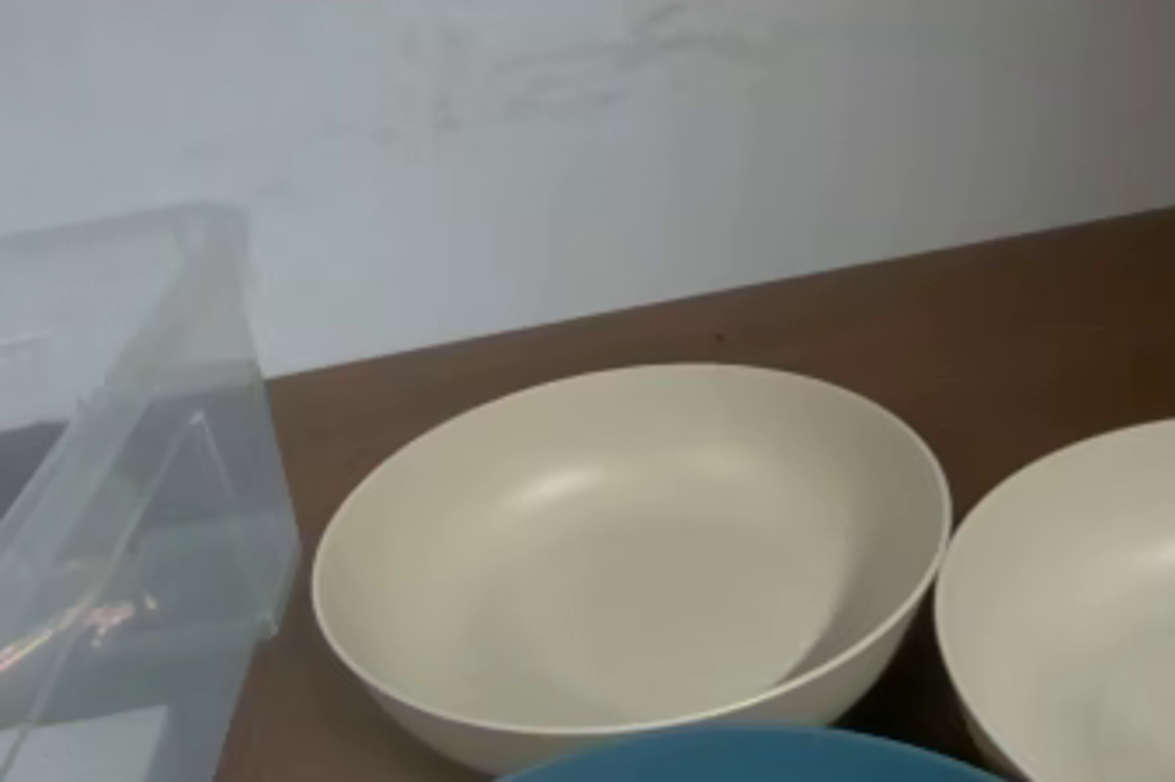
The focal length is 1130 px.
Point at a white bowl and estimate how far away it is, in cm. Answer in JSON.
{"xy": [630, 561], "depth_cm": 42.4}
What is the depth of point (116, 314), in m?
0.424
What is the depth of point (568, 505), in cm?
45.2
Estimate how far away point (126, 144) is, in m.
0.551
